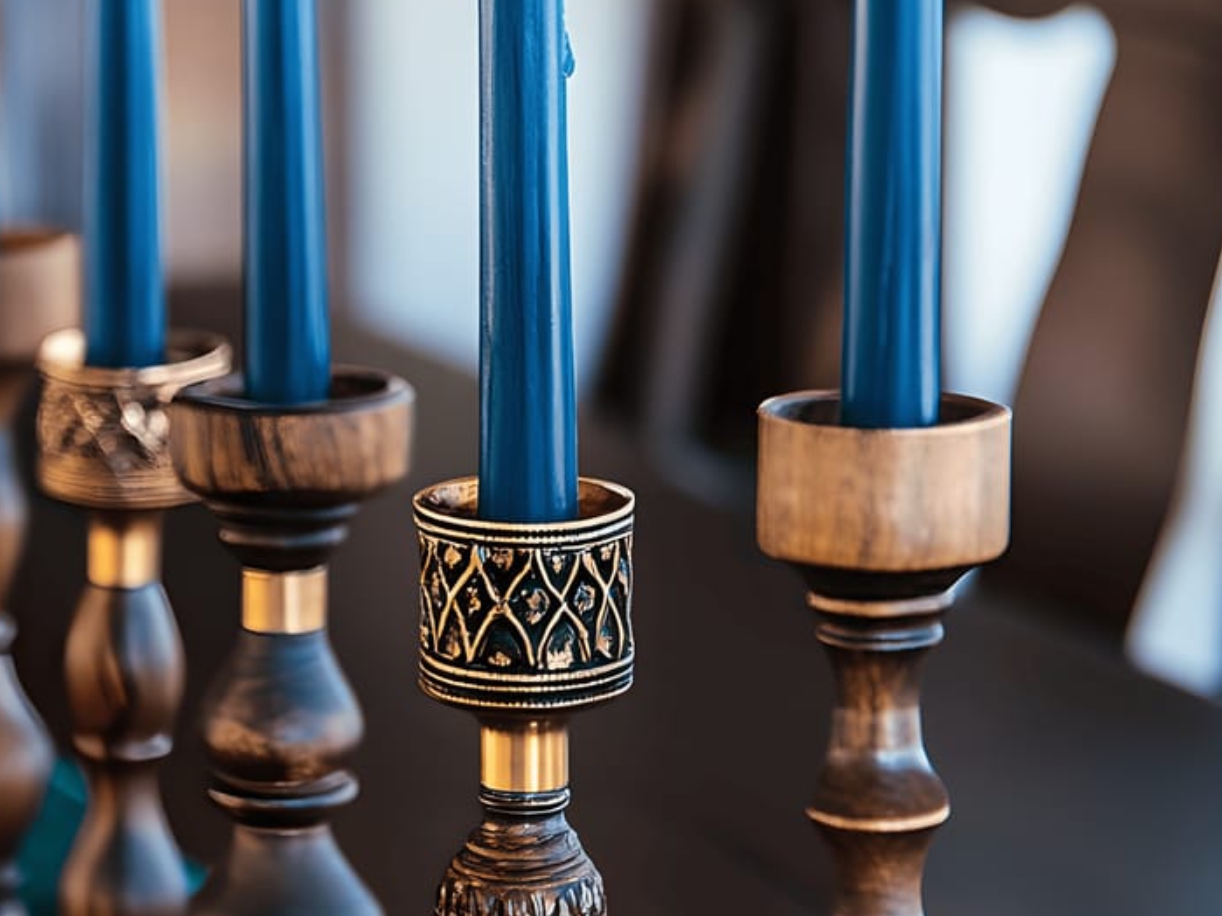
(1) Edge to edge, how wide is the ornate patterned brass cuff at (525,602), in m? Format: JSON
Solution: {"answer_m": 0.055}
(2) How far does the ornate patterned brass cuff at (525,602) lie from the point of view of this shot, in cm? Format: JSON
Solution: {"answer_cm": 104.8}
